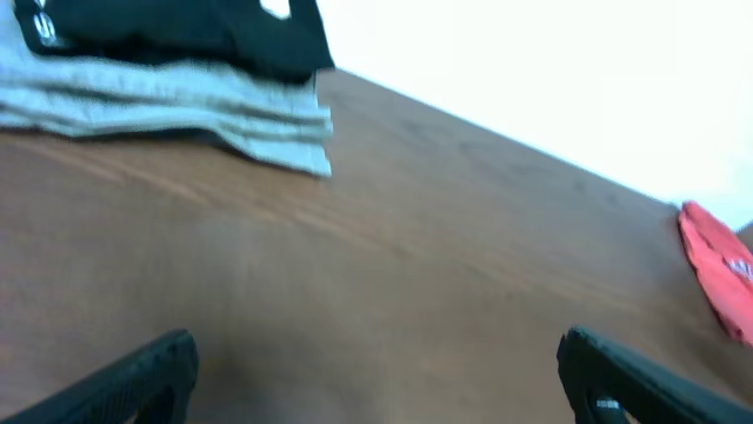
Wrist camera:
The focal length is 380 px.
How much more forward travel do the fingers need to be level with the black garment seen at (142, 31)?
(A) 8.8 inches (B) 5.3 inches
A
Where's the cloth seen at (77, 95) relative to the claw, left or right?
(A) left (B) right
A
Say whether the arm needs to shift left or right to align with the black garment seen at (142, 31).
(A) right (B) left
B
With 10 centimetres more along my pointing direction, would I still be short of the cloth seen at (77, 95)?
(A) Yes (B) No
A
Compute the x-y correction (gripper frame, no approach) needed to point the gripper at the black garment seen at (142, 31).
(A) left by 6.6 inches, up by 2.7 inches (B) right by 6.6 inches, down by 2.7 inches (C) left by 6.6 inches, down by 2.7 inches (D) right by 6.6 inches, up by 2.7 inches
A
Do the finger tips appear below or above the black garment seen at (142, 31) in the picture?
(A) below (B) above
A
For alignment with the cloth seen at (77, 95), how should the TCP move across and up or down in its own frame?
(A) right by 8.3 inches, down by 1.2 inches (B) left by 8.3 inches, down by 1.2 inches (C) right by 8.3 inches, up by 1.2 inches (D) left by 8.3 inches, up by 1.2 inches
D
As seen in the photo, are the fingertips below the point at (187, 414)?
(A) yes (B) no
B
